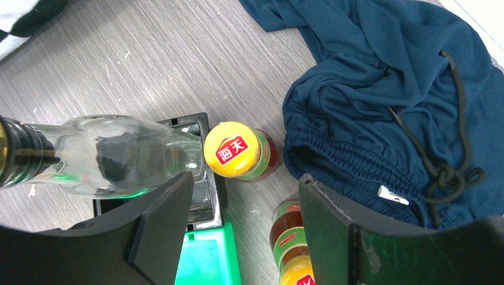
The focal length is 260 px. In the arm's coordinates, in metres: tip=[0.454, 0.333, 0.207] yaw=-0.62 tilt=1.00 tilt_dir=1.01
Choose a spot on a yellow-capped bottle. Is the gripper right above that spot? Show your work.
Yellow-capped bottle: at (240, 151)
Spot straight below the gripper: (243, 176)
Offset right in the picture ≈ -0.002 m
Offset up in the picture ≈ 0.015 m
Picture right, in the arm's axes = (cos(yaw), sin(yaw)) = (cos(-0.62), sin(-0.62)) = (0.814, -0.581)
Picture up, in the arm's axes = (-sin(yaw), cos(yaw)) = (0.581, 0.814)
Move = offset right × picture right + offset up × picture up = -0.002 × (0.814, -0.581) + 0.015 × (0.581, 0.814) = (0.007, 0.013) m
New position = tip + move = (0.454, 0.333) + (0.007, 0.013) = (0.461, 0.346) m
Distance to move = √(0.007² + 0.013²) = 0.015 m
Lined up (within 0.02 m)? 0.015 < 0.02, so yes
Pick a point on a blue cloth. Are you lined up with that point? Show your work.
Blue cloth: at (377, 40)
Spot straight below the gripper: (243, 176)
Offset right in the picture ≈ 0.136 m
Offset up in the picture ≈ 0.151 m
Picture right, in the arm's axes = (cos(yaw), sin(yaw)) = (cos(-0.62), sin(-0.62)) = (0.814, -0.581)
Picture up, in the arm's axes = (-sin(yaw), cos(yaw)) = (0.581, 0.814)
Move = offset right × picture right + offset up × picture up = 0.136 × (0.814, -0.581) + 0.151 × (0.581, 0.814) = (0.198, 0.044) m
New position = tip + move = (0.454, 0.333) + (0.198, 0.044) = (0.652, 0.377) m
Distance to move = √(0.198² + 0.044²) = 0.203 m
Lined up (within 0.02 m)? 0.203 ≥ 0.02, so no
